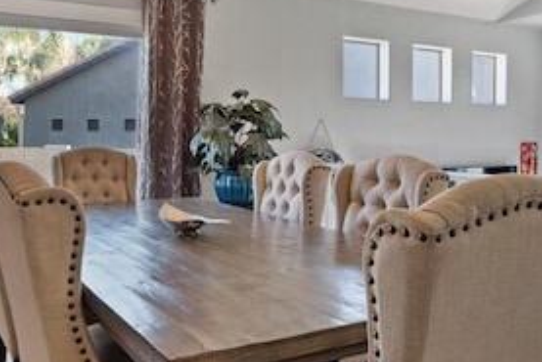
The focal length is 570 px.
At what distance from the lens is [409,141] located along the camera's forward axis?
600cm

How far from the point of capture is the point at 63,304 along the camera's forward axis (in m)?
1.40

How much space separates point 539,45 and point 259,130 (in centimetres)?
448

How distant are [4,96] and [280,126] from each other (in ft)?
6.91

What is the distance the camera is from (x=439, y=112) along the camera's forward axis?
620 cm

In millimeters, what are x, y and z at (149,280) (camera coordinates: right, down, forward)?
(-354, 284, 1664)

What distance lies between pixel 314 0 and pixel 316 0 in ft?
0.08

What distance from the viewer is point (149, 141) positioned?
13.9 ft

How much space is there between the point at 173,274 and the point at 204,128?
2.55m

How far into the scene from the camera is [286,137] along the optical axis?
4.93m

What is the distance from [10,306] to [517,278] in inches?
54.9

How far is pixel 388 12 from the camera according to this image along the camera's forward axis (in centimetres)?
571

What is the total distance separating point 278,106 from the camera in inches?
199

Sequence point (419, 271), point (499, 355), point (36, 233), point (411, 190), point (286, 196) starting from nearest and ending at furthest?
point (419, 271), point (499, 355), point (36, 233), point (411, 190), point (286, 196)

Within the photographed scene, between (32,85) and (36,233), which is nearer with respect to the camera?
(36,233)

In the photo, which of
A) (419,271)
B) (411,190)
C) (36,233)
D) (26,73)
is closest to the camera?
(419,271)

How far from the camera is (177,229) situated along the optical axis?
2343 mm

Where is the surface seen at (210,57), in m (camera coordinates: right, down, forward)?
(-0.51, -1.02, 4.64)

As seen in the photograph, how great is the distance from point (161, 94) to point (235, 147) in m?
0.70

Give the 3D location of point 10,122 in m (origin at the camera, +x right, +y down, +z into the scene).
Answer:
(-1.88, -0.43, 3.99)

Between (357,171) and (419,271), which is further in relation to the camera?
(357,171)

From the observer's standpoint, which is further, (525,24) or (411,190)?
(525,24)

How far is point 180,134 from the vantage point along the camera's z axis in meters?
4.37
